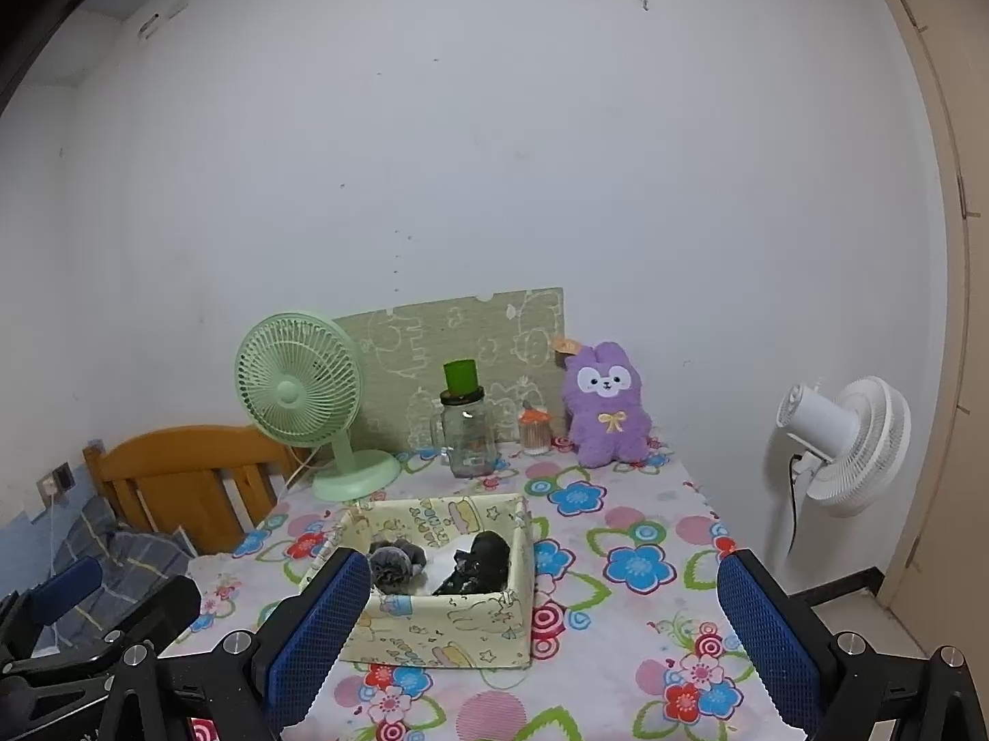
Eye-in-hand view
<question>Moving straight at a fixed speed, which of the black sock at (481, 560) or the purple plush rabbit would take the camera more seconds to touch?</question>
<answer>the purple plush rabbit</answer>
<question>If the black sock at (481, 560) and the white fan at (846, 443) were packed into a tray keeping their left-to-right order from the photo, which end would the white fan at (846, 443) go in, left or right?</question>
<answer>right</answer>
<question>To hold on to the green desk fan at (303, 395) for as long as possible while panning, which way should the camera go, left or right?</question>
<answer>left</answer>
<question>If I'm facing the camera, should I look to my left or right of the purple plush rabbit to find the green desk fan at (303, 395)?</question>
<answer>right</answer>
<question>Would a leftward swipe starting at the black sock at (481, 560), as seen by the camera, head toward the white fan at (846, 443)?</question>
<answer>no</answer>
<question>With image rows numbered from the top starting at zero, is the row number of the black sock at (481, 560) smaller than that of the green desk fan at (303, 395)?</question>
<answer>no</answer>
